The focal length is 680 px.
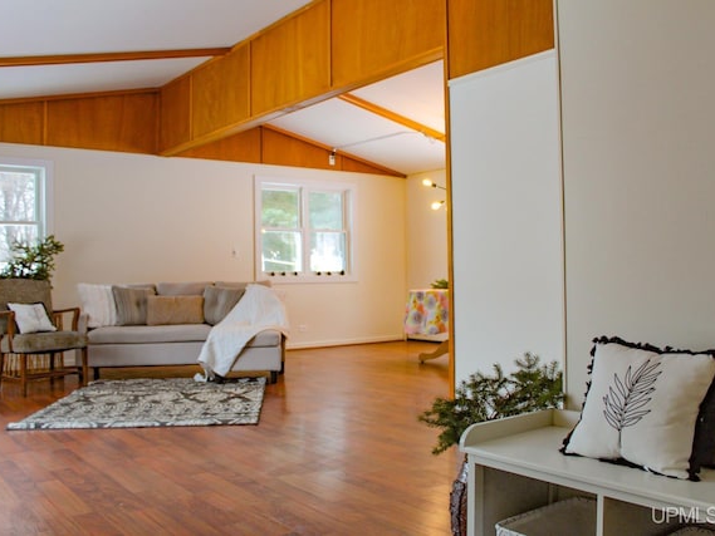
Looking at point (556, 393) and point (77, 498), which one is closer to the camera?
point (556, 393)

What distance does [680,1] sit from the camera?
1890 millimetres

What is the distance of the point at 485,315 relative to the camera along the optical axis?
3.44 m

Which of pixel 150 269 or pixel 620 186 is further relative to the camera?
pixel 150 269

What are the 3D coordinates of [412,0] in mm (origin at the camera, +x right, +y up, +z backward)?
(338, 1634, -4117)

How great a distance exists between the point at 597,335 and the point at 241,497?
1.64 metres

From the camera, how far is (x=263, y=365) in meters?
6.05

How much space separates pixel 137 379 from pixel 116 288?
3.66ft

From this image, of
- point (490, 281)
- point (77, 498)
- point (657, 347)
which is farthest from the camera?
point (490, 281)

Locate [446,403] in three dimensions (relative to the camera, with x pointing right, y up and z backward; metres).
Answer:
(0.29, -0.45, -2.22)

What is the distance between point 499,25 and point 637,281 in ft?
6.47

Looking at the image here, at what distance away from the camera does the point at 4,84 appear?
6392 millimetres

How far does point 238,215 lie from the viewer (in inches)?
335

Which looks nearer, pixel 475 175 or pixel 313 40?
pixel 475 175

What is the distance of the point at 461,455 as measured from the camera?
3.49m

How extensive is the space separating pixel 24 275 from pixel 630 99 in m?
6.10

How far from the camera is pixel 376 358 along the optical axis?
7767 mm

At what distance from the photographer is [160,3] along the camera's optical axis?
15.9 feet

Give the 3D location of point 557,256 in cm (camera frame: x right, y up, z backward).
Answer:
(93, 5, -315)

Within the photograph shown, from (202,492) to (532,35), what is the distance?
2.64 metres

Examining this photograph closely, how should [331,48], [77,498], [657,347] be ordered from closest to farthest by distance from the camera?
1. [657,347]
2. [77,498]
3. [331,48]

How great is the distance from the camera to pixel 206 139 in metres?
6.91

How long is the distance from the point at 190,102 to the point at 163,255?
1.91m
